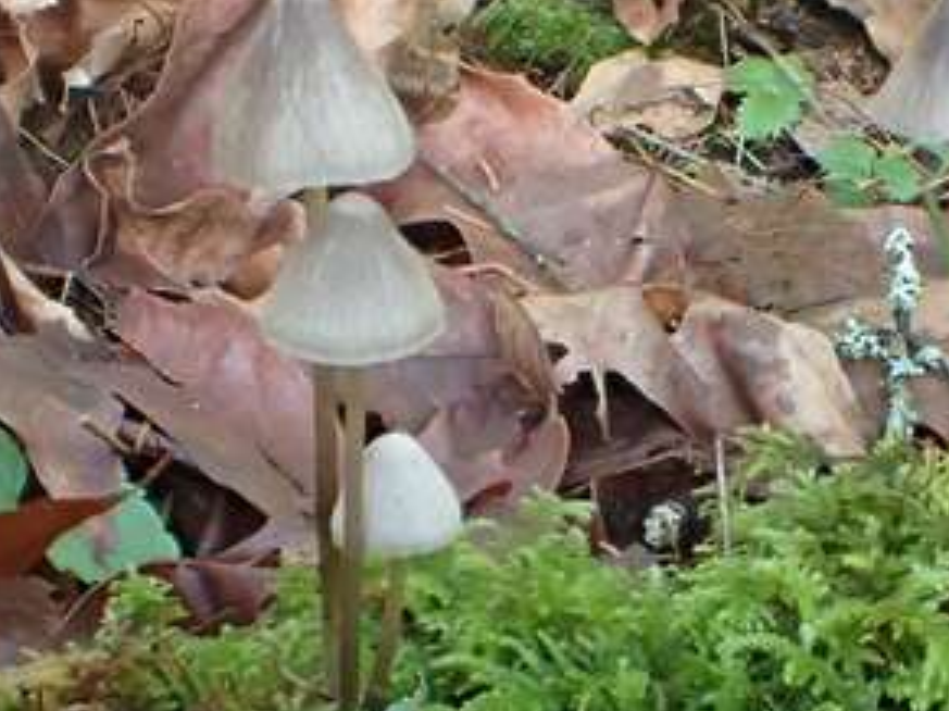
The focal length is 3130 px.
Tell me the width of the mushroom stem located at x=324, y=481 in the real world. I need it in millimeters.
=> about 2 millimetres
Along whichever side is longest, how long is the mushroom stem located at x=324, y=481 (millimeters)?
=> about 58 millimetres
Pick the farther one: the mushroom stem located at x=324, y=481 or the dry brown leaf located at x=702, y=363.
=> the dry brown leaf
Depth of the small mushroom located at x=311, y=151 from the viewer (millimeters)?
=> about 338 millimetres
